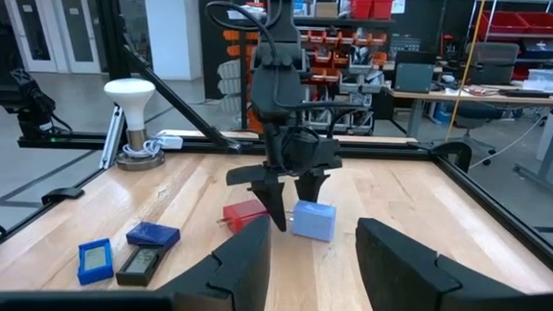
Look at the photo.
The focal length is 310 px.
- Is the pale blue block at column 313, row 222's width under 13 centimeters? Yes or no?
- Yes.
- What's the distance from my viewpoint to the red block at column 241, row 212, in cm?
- Around 45.2 centimeters.
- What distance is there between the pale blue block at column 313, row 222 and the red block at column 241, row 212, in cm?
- Around 10.6 centimeters.
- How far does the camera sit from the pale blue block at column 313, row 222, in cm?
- Around 43.3 centimeters.
